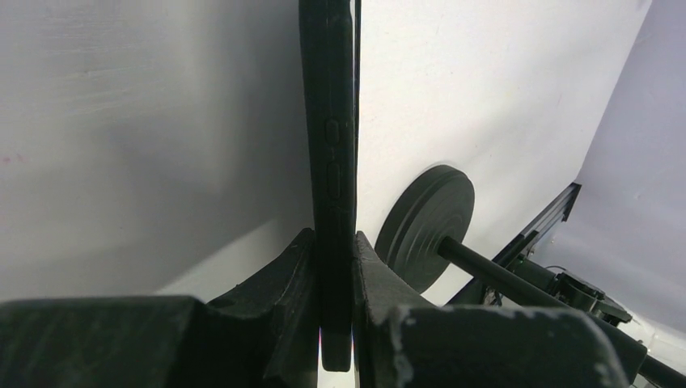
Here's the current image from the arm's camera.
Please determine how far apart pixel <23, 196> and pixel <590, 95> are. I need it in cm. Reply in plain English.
It's about 61.9 centimeters.
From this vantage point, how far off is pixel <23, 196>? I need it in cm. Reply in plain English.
It's about 9.4 centimeters away.
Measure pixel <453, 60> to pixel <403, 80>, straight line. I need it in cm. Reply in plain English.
About 4.8 centimeters apart.
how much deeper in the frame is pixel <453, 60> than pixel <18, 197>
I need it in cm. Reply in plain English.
12.0 centimeters behind.
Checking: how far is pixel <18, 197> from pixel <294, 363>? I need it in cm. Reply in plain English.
Estimated: 8.7 centimeters.
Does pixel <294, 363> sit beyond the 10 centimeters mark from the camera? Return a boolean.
false
